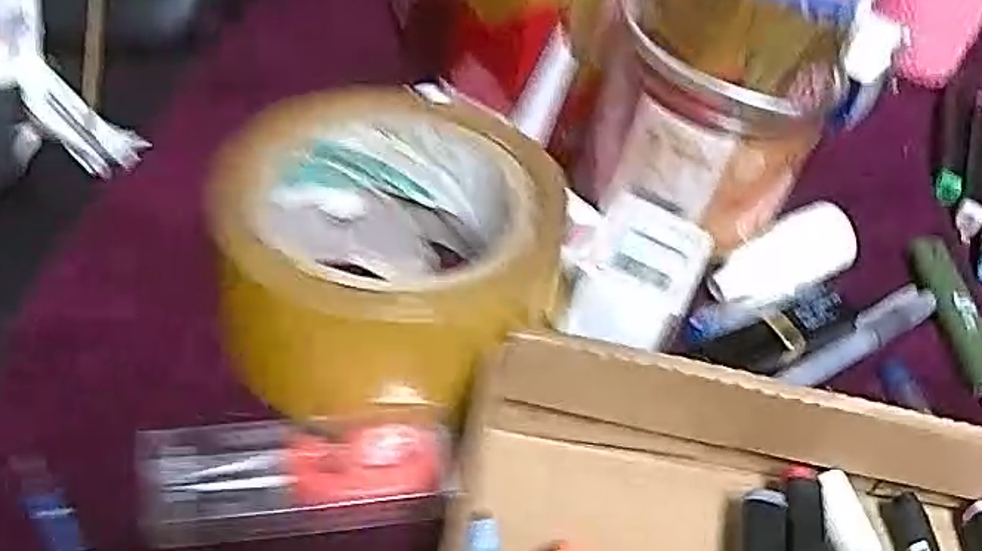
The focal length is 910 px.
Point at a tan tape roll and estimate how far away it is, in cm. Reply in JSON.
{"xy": [323, 337], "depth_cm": 23.2}
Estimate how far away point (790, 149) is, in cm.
31.0
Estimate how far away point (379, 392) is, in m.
0.245
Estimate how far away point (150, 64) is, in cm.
87.7
